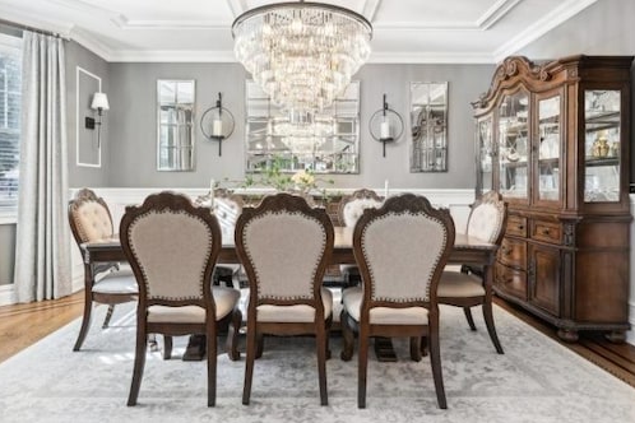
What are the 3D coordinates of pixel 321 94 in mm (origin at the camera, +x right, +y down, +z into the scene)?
(32, -882, 3222)

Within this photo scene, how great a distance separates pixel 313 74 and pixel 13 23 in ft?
9.58

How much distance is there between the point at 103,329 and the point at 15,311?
1.07m

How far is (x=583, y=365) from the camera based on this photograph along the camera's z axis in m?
2.69

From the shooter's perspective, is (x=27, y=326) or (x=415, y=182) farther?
(x=415, y=182)

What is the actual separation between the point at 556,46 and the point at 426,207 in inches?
117

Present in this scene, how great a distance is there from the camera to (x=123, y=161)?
5.13 m

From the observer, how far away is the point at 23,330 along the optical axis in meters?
3.15

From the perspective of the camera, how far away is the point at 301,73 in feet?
9.79

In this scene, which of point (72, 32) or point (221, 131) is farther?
point (221, 131)

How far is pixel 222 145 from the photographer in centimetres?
510

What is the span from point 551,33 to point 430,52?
4.40 ft

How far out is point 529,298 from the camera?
3517 millimetres

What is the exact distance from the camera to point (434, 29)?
169 inches

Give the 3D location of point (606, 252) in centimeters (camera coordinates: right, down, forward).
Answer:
(201, 28, 310)

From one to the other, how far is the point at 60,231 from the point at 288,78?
2.66 m

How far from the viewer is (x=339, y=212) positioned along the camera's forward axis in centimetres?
397

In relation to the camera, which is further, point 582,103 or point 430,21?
point 430,21

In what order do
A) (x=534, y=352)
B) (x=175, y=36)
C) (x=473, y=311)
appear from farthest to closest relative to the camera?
(x=175, y=36) > (x=473, y=311) > (x=534, y=352)

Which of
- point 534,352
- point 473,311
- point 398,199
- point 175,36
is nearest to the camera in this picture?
point 398,199

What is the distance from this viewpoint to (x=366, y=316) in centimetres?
215

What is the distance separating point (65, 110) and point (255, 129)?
6.52 ft

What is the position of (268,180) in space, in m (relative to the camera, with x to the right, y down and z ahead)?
(-0.57, -0.36, 4.95)
